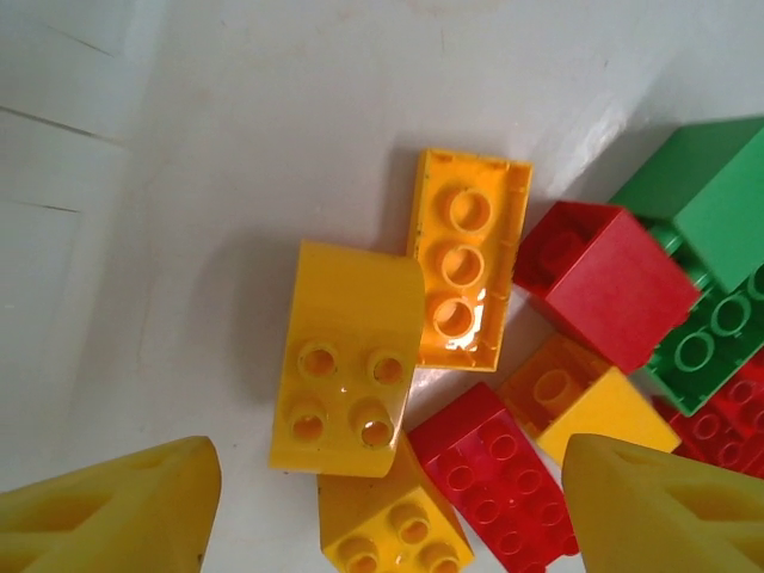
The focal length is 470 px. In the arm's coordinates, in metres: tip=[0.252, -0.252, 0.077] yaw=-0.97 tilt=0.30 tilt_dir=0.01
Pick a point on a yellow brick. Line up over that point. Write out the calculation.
Yellow brick: pixel (346, 358)
Going straight down, the gripper lands at: (377, 418)
Gap right in the picture ≈ -0.007 m
Gap up in the picture ≈ 0.015 m
Picture right, in the arm's axes = (cos(yaw), sin(yaw)) = (cos(-0.97), sin(-0.97)) = (0.565, -0.825)
Picture up, in the arm's axes = (-sin(yaw), cos(yaw)) = (0.825, 0.565)
Move = gap right * picture right + gap up * picture up = -0.007 * (0.565, -0.825) + 0.015 * (0.825, 0.565) = (0.008, 0.014) m
New position = tip + move = (0.252, -0.252) + (0.008, 0.014) = (0.260, -0.238) m
Distance to move = sqrt(0.008^2 + 0.014^2) = 0.016 m
Lined up before the move (within 0.02 m)? 0.016 < 0.02, so yes
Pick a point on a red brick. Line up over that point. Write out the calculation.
Red brick: pixel (496, 468)
Going straight down, the gripper lands at: (377, 418)
Gap right in the picture ≈ 0.041 m
Gap up in the picture ≈ -0.033 m
Picture right, in the arm's axes = (cos(yaw), sin(yaw)) = (cos(-0.97), sin(-0.97)) = (0.565, -0.825)
Picture up, in the arm's axes = (-sin(yaw), cos(yaw)) = (0.825, 0.565)
Move = gap right * picture right + gap up * picture up = 0.041 * (0.565, -0.825) + (-0.033) * (0.825, 0.565) = (-0.004, -0.052) m
New position = tip + move = (0.252, -0.252) + (-0.004, -0.052) = (0.248, -0.304) m
Distance to move = sqrt((-0.004)^2 + (-0.052)^2) = 0.052 m
Lined up before the move (within 0.02 m)? 0.052 >= 0.02, so no
